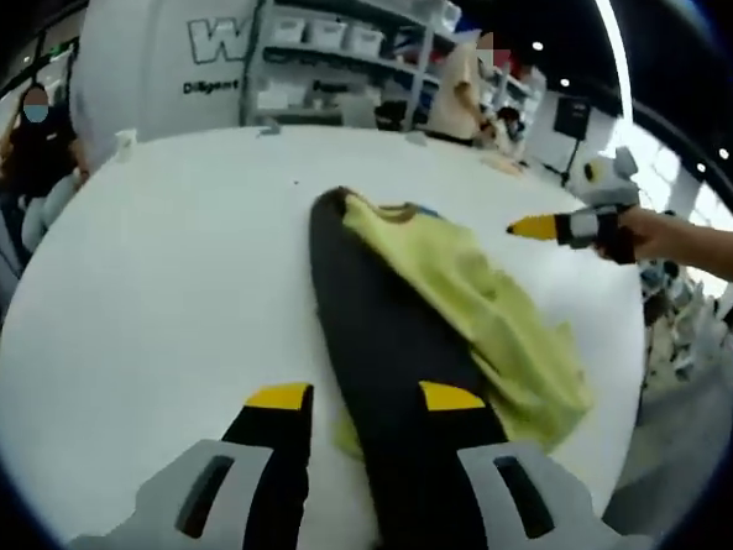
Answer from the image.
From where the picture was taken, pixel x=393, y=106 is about 233 centimeters away.
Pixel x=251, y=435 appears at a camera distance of 7 centimeters.
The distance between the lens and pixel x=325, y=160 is 54 centimeters.
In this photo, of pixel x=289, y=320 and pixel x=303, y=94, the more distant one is pixel x=303, y=94.
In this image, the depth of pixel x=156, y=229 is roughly 25 centimeters.
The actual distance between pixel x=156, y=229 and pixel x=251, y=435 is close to 31 centimeters.
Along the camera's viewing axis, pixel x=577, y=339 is 25 centimeters out.
